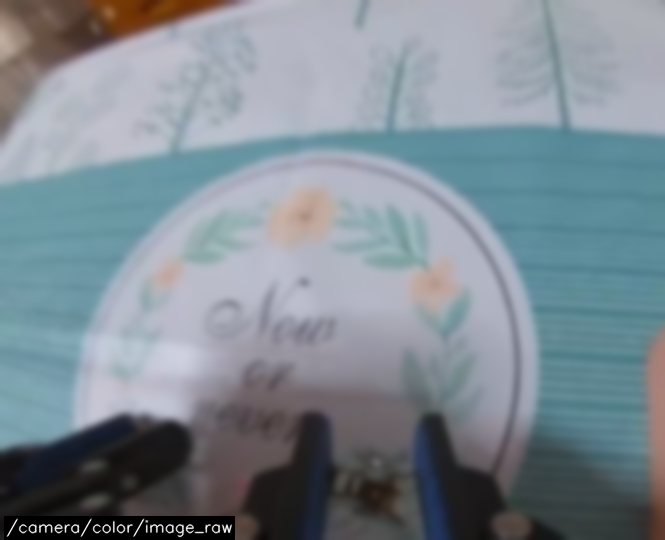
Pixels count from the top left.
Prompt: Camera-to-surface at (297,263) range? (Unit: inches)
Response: Depth: 8.3in.

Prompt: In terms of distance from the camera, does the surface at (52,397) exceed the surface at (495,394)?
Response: Yes.

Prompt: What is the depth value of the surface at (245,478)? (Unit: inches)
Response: Depth: 6.9in.

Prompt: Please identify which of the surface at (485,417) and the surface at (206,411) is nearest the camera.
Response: The surface at (485,417) is in front.

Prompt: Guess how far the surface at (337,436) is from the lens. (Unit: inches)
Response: That's 6.7in.

